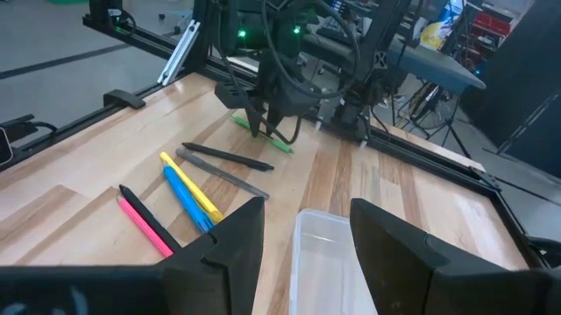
### How far is the point at (372, 255) from me, looking through this camera (inches)? Digits only.
3.4

### Give me the depth of the point at (168, 160). Use inches. Digits only.
15.2

### Work out how far the point at (251, 103) is from the camera's viewpoint. Use inches. Digits only.
17.0

